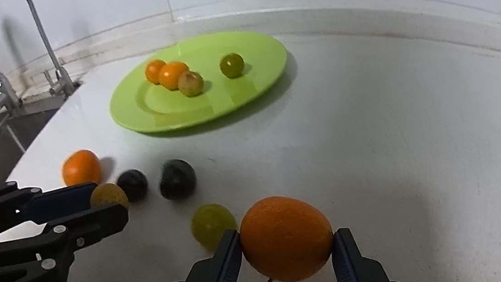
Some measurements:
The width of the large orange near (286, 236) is 0.037 metres.
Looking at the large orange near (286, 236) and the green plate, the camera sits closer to the large orange.
